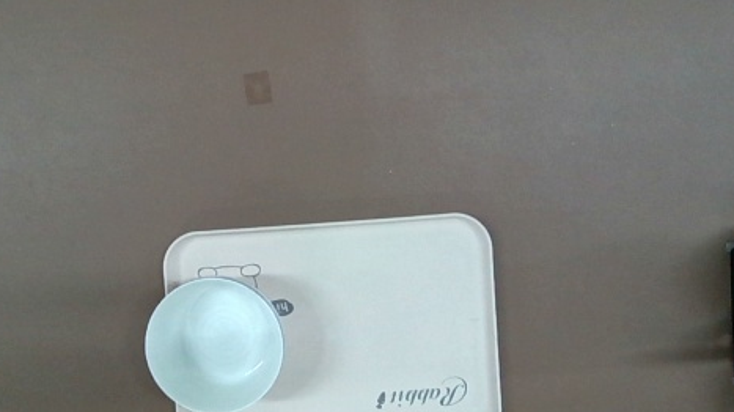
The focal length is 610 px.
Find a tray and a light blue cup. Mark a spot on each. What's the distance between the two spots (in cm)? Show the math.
Tray: at (384, 302), depth ≈ 57.4 cm
Light blue cup: at (212, 337), depth ≈ 56.3 cm
Difference across the image ≈ 16.2 cm
Depth difference = 57.4 − 56.3 = 1.1 cm
Straight-line distance = √(difference across the image² + depth difference²) = √(16.2² + 1.1²) = 16.2 cm
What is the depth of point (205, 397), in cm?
53.8
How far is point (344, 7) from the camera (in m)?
0.563
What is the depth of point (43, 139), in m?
0.576
